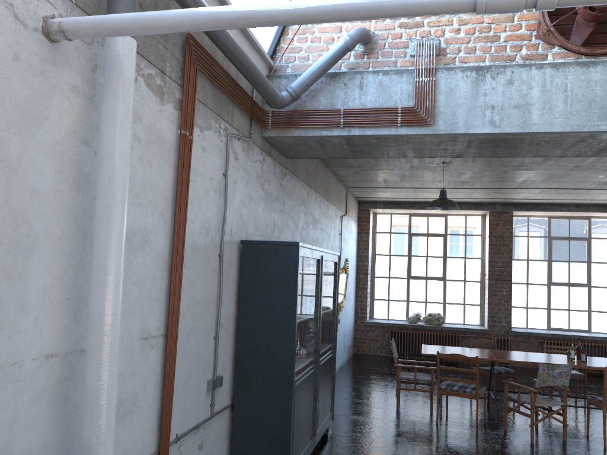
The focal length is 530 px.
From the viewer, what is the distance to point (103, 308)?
248 cm

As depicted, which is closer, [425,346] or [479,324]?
[425,346]

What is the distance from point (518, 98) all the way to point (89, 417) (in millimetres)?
4487

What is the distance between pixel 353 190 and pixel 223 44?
26.8 feet

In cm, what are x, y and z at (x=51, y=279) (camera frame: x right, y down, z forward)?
(-119, 25, 249)

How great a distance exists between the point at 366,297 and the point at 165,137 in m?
10.5

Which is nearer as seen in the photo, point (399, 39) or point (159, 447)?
point (159, 447)

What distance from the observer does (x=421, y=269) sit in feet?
45.7

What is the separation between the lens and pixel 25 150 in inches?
91.0

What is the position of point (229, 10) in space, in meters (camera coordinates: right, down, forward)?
(-0.31, -0.91, 2.21)

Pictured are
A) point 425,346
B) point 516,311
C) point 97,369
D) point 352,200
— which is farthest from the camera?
point 516,311

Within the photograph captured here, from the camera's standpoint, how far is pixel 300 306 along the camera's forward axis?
5037 millimetres

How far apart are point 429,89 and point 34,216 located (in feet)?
13.0

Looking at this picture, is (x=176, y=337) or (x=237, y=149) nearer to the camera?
(x=176, y=337)

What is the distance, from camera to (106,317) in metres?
2.49

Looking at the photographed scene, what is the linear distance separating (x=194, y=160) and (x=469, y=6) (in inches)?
97.9

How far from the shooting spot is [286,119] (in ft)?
17.9

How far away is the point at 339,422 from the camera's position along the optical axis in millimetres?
7165

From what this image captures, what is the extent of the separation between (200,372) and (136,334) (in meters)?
1.08

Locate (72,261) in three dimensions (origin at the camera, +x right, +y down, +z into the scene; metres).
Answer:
(-1.16, 0.17, 2.64)

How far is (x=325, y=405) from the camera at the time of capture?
6355 millimetres

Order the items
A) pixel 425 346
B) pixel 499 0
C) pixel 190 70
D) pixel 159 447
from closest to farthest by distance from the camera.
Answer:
pixel 499 0
pixel 159 447
pixel 190 70
pixel 425 346

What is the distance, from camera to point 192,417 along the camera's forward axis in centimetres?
407
